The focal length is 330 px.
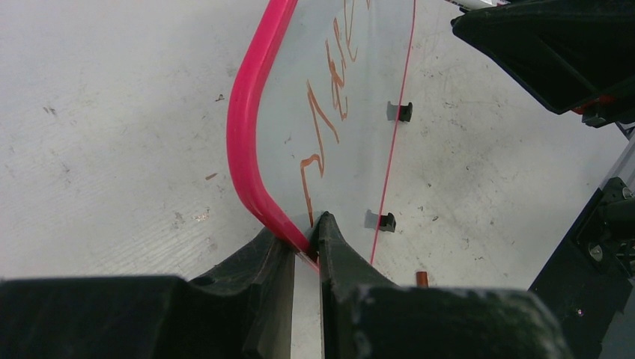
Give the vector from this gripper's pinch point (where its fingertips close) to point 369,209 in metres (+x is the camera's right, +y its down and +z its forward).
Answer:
(0.068, 0.013, 0.231)

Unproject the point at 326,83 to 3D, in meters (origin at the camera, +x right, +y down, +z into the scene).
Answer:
(0.004, -0.043, 0.138)

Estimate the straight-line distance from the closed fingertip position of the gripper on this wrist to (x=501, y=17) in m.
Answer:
0.143

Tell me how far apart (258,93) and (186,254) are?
26.1cm

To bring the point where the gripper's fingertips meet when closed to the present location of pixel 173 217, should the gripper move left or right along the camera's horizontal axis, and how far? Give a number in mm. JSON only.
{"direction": "left", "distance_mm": 130}

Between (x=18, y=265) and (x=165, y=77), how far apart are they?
21.5 cm

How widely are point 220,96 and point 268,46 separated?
29.9cm

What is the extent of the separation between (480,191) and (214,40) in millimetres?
402

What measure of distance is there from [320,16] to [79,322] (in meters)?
0.121

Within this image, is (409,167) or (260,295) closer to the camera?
(260,295)

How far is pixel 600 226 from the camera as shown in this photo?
512 mm

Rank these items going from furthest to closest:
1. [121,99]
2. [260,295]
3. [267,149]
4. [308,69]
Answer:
1. [121,99]
2. [308,69]
3. [267,149]
4. [260,295]

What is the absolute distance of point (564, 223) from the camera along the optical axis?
0.499 meters

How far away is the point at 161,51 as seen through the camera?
1.156ft

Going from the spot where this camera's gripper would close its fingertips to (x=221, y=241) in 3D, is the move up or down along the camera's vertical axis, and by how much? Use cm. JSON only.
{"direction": "down", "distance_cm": 3.9}

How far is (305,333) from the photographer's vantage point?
1.043 feet

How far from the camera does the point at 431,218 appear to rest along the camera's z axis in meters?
0.412

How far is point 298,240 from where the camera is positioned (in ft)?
0.379

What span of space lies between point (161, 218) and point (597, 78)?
1.094 feet

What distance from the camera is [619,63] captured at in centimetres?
15.6

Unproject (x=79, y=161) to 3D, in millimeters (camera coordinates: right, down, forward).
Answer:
(-217, -20, 294)

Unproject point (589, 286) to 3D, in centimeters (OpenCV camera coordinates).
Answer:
(40.4, 15.1, 47.1)

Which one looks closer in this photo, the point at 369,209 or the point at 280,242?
the point at 280,242

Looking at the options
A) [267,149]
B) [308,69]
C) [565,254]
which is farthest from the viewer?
[565,254]

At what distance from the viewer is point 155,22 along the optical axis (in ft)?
1.183

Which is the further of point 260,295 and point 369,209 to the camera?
point 369,209

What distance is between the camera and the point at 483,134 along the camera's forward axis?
49.2cm
